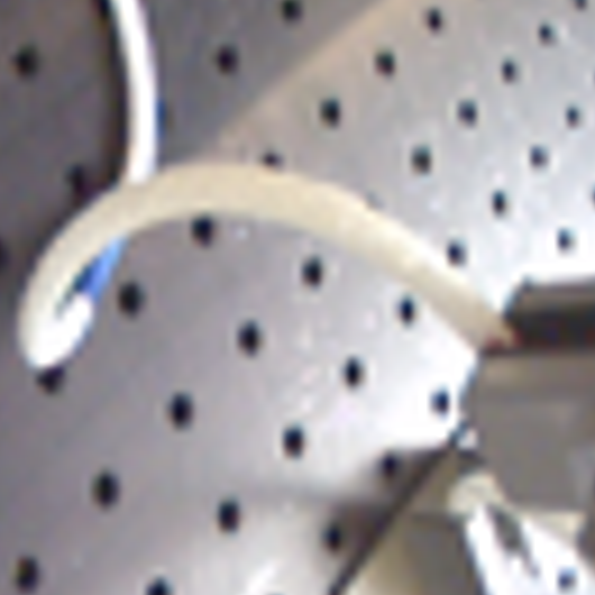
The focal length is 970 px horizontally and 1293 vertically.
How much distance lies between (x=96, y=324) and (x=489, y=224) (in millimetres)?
139

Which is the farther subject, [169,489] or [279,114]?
[279,114]

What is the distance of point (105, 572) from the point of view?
0.738 ft

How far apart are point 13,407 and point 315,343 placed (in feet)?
0.285

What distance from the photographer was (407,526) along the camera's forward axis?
0.276 meters

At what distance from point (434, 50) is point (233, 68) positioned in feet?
0.241

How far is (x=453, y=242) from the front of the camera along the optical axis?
0.980 feet

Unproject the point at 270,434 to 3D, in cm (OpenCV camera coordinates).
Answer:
(-0.7, 2.7, 25.4)

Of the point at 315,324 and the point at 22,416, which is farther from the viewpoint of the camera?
the point at 315,324

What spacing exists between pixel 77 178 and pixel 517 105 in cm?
15.4

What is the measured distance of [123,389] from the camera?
0.754ft

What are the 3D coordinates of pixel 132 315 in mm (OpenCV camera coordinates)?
(-40, 3, 233)

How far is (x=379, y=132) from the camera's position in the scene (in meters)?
0.281

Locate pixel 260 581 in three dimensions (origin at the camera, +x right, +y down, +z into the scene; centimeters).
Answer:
(-1.0, 5.6, 25.1)

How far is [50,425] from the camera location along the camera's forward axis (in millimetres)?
218

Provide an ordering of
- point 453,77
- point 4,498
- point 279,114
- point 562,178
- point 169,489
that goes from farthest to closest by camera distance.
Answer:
point 562,178 > point 453,77 > point 279,114 > point 169,489 > point 4,498

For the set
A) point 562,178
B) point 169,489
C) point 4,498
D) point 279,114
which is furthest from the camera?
point 562,178

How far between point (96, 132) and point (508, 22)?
0.155 metres

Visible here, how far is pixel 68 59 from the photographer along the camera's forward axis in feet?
0.736

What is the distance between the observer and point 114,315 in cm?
22.9

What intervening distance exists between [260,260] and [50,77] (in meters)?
0.067

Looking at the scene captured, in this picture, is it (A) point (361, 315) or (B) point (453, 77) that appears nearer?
(A) point (361, 315)

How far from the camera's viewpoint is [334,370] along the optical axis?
26.8 centimetres
